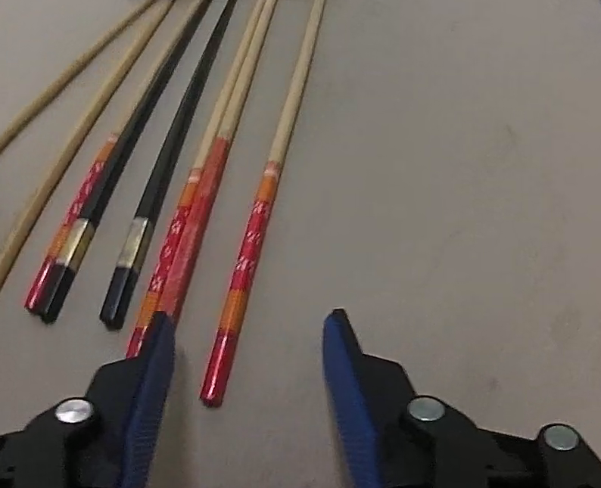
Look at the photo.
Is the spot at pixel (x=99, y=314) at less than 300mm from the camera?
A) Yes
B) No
A
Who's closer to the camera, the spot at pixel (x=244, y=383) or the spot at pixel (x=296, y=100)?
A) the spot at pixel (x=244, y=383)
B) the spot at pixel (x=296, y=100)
A
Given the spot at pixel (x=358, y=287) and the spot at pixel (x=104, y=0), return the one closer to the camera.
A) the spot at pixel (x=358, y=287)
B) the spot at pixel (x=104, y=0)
A
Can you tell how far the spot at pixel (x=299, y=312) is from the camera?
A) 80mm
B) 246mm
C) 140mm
C
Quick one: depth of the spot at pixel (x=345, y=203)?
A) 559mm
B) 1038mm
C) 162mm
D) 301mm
C
